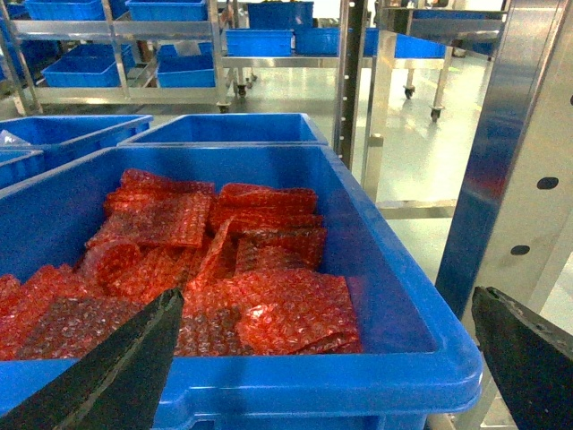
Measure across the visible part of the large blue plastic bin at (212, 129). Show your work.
Actual size ≈ 34.4 cm
Edges: (148, 130), (318, 129)
Size in the image = √((318 - 148)² + (130 - 129)²) = 170 px
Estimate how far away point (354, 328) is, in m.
0.269
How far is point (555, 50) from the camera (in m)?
0.180
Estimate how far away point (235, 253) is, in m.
0.409
